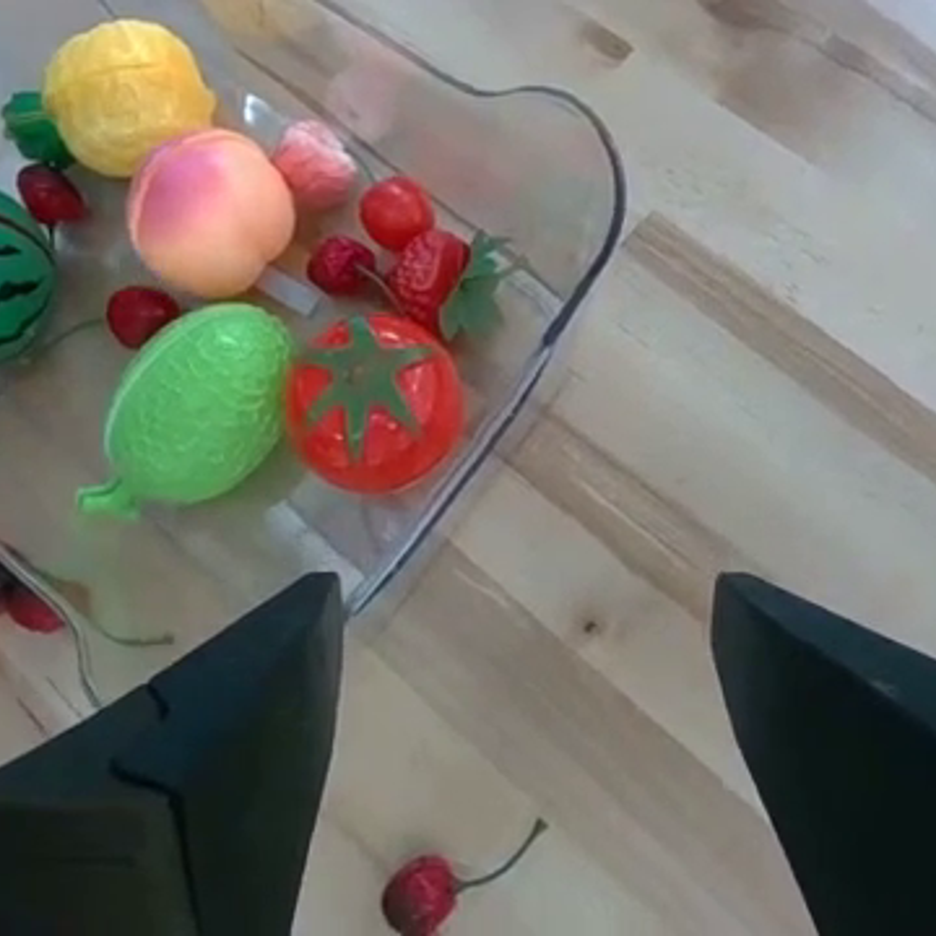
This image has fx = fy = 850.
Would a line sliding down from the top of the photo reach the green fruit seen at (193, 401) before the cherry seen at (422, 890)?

yes

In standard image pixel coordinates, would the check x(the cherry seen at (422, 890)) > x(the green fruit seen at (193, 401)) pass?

yes

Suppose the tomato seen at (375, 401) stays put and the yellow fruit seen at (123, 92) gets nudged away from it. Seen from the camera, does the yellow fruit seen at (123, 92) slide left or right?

left

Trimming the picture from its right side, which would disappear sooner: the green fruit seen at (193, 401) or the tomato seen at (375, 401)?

the tomato

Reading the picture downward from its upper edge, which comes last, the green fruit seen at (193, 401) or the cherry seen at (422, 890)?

the cherry

